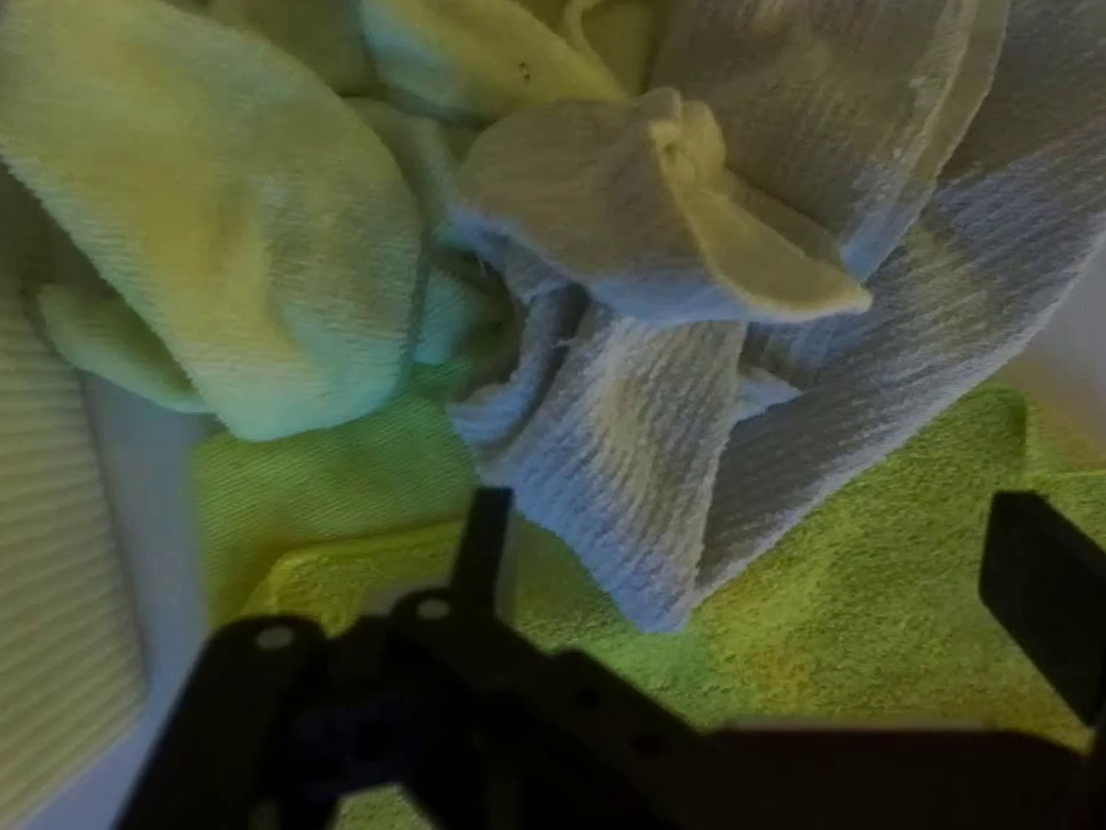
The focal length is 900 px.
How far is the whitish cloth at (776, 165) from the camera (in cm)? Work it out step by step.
Physical size ~ 14.3 cm
Endpoints: (665, 41), (972, 385)
Size in pixels = sqrt((972 - 665)**2 + (385 - 41)**2) = 461 px
Distance = focal length * physical size / size in pixels = 900 * 14.3 / 461 = 27.9 cm
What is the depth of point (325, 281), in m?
0.252
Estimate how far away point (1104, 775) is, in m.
0.078
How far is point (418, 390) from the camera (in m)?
0.301
